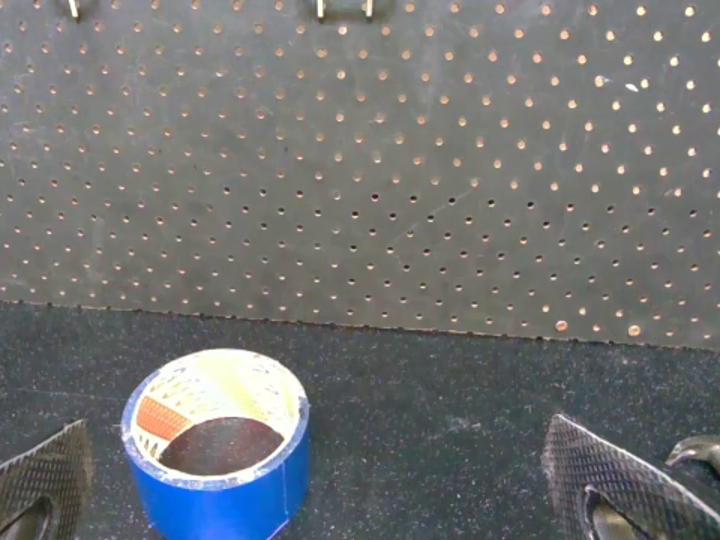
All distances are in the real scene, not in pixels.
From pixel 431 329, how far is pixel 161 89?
261mm

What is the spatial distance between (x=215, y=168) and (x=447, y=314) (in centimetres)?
20.4

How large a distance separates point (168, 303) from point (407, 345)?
0.194 meters

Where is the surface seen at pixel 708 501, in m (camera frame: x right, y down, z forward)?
(0.046, 0.031, 0.068)

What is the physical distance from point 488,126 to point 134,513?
0.303 m

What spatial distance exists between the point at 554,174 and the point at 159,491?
0.295 meters

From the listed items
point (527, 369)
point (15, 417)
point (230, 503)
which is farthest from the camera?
point (527, 369)

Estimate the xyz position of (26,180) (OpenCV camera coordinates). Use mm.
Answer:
(-251, -68, 349)

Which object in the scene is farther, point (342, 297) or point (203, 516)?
point (342, 297)

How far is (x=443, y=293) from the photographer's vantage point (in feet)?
1.234

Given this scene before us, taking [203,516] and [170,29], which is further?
[170,29]

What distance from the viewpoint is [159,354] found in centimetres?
34.3

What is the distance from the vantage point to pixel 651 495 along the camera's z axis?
7.3cm

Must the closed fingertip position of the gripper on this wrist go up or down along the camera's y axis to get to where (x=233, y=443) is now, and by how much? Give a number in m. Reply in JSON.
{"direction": "down", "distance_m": 0.069}

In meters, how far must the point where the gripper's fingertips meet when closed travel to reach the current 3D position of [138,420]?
0.168

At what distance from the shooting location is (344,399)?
318 mm

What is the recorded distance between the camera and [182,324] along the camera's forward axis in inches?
14.89

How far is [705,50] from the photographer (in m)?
0.298

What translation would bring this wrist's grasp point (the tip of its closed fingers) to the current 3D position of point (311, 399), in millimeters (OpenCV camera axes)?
(-24, 53, 217)

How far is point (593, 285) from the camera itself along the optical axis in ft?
1.209

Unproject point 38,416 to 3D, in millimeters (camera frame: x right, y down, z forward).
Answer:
(-199, 91, 286)

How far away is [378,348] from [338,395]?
5.8cm

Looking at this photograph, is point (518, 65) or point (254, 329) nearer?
point (518, 65)

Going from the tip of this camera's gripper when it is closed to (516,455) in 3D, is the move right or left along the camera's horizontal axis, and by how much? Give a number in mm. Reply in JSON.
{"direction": "right", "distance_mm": 98}

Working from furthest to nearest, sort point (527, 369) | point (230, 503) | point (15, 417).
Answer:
point (527, 369) > point (15, 417) > point (230, 503)

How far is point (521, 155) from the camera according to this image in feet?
1.074

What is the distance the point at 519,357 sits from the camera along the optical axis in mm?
365
